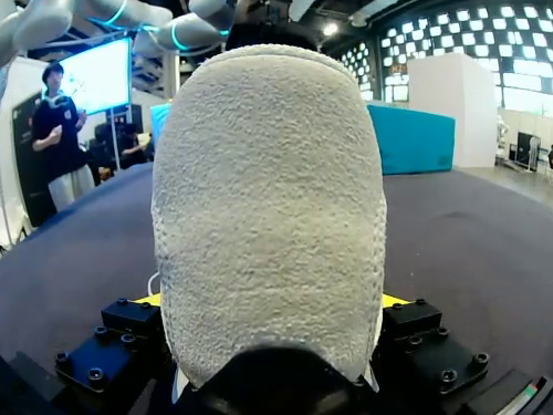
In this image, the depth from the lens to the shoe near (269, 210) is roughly 54 mm.
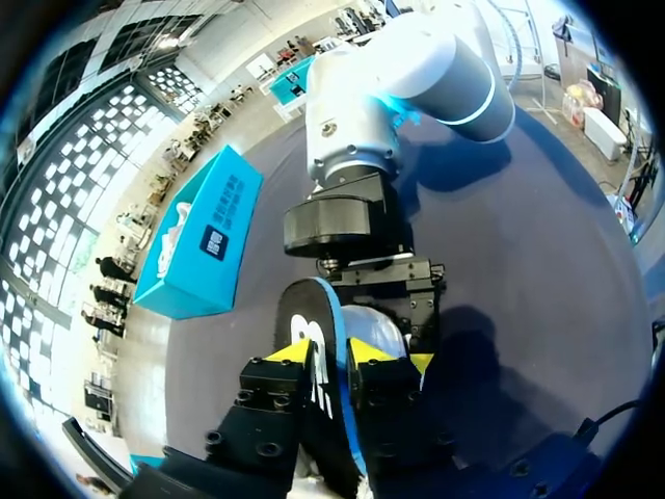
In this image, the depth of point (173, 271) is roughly 275 mm.
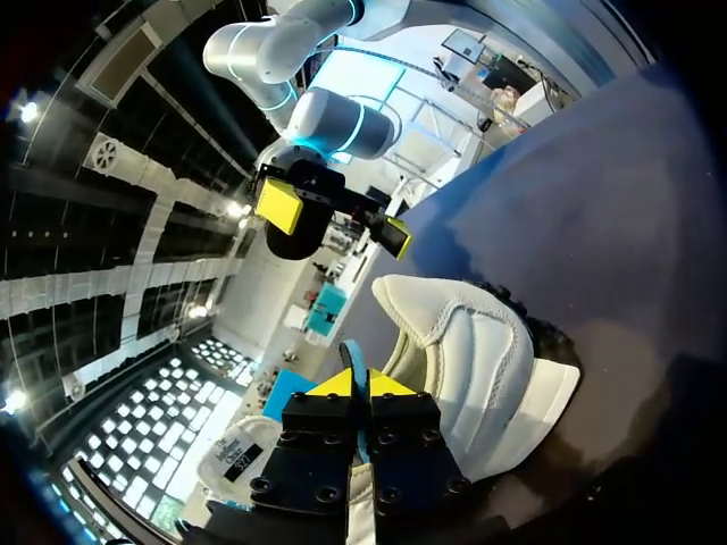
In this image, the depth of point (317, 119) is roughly 311 mm.
